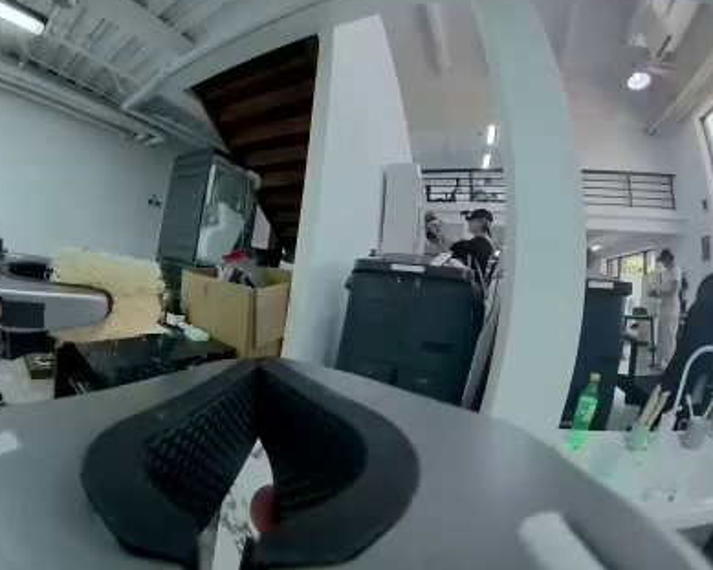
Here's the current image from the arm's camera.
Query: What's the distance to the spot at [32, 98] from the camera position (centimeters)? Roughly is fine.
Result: Looks like 101 cm.
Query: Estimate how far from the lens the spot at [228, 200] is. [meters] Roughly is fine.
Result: The depth is 1.74 m.
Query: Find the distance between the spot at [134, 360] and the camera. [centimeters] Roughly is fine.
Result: The spot at [134, 360] sits about 71 cm away.
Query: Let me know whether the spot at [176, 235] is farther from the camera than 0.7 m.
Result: Yep.
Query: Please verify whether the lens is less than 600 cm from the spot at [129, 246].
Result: Yep.
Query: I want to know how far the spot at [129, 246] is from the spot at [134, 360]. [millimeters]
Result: It comes to 2714 mm.
